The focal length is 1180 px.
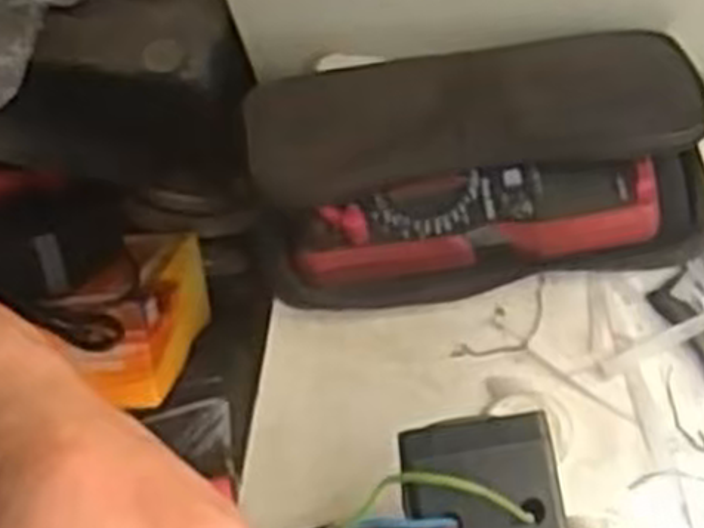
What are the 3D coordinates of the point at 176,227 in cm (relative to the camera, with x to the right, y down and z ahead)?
(-14.1, -3.1, 96.9)

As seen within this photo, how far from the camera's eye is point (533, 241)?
587 millimetres

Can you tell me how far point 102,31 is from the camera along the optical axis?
72.3 cm

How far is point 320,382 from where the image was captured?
0.61 meters

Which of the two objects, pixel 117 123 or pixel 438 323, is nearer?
pixel 438 323

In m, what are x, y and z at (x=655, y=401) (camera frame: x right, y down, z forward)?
(0.153, 0.069, 0.587)

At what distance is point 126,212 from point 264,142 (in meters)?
0.38

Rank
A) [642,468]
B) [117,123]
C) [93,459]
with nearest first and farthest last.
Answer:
[93,459]
[642,468]
[117,123]

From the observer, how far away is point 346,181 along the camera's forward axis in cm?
58.1

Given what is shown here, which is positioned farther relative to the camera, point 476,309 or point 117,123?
point 117,123

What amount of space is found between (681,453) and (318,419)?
0.18 meters

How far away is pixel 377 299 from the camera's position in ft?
2.00

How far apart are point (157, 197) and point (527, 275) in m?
0.42

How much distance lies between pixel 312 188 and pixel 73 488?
0.35 m

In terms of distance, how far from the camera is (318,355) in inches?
24.09

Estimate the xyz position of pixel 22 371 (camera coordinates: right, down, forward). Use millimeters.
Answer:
(-71, 23, 265)

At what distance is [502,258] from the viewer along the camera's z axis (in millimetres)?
594

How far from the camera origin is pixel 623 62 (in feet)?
2.05

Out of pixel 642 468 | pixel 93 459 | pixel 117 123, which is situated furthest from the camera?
pixel 117 123

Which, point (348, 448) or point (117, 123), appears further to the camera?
point (117, 123)

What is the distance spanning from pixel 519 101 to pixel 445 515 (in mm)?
241

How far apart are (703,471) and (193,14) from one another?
1.317 feet

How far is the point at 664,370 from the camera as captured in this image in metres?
0.59
